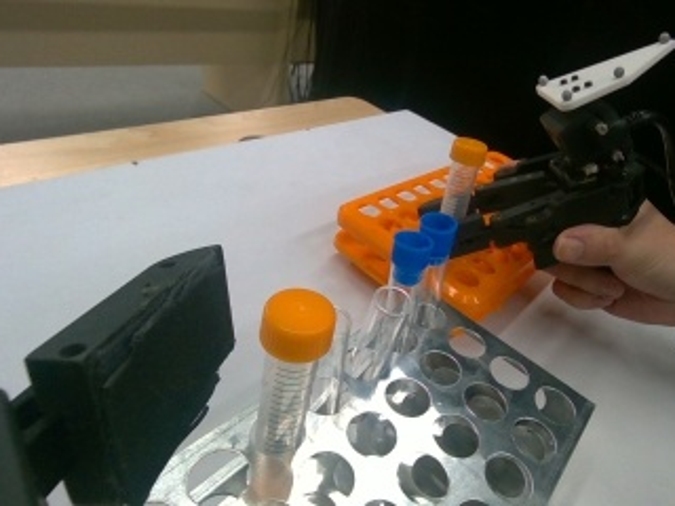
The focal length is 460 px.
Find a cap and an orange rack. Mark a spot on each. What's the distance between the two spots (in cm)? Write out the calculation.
Cap: pixel (300, 310), depth ≈ 12.9 cm
Orange rack: pixel (486, 275), depth ≈ 31.0 cm
Difference in the image plane ≈ 8.5 cm
Depth difference = 31.0 - 12.9 = 18.1 cm
Total distance = sqrt(difference in the image plane^2 + depth difference^2) = sqrt(8.5^2 + 18.1^2) = 20.0 cm
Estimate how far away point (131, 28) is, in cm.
135.6
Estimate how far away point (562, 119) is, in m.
0.27
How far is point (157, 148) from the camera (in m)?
0.46
